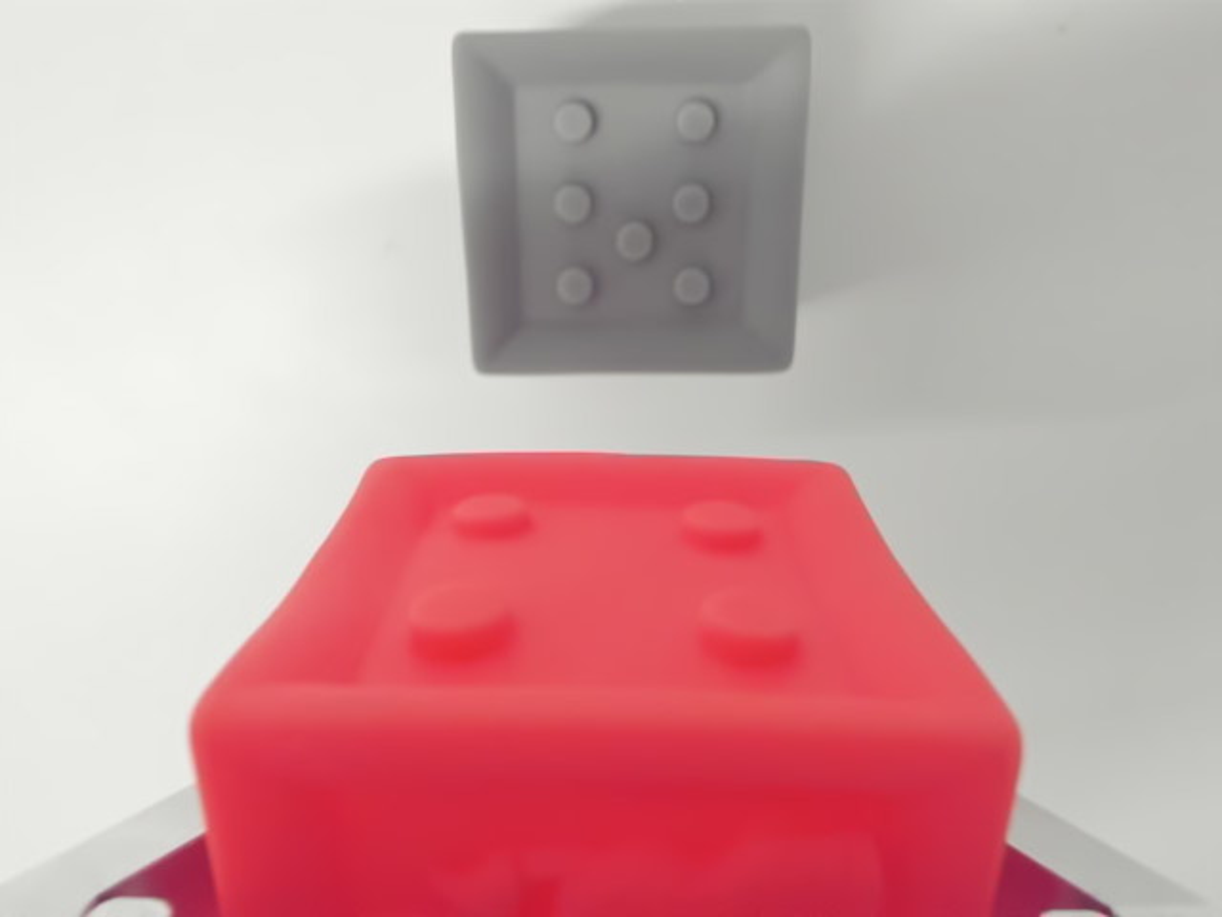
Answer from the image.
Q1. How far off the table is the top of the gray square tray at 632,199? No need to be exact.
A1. The top of the gray square tray at 632,199 is 0.05 m above the table.

